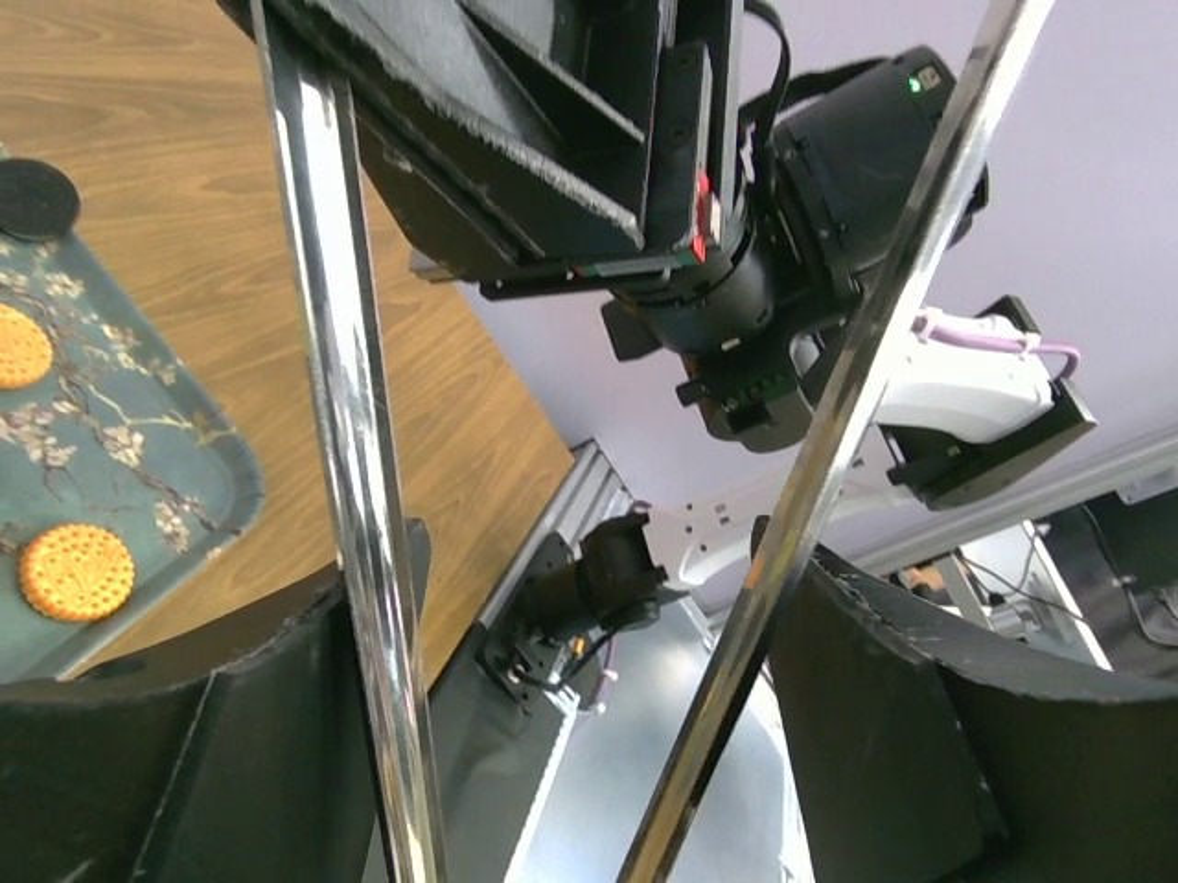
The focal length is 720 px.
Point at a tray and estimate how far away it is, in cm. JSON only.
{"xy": [116, 442], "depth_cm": 40.1}
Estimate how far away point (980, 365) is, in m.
0.38
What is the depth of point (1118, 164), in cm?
67.6
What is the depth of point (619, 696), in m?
0.72
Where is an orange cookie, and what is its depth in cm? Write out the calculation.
Position in the image: (76, 569)
Edge pixels: (77, 525), (77, 620)
Size in pixels = 620 - 525 = 95 px
True size ≈ 4.8 cm
Depth = focal length · true size / size in pixels = 720 · 4.8 / 95 = 36.4 cm
